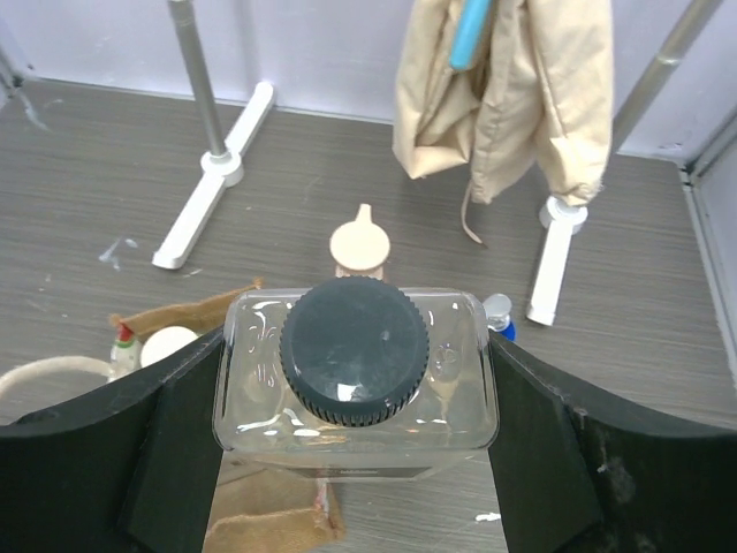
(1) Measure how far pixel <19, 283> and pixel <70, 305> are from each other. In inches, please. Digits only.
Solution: 3.3
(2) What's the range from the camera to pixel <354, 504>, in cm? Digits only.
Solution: 45.3
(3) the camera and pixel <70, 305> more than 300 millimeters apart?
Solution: Yes.
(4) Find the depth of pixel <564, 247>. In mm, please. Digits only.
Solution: 593
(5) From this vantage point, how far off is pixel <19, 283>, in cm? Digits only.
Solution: 57.5
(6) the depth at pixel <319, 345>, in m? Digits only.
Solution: 0.111
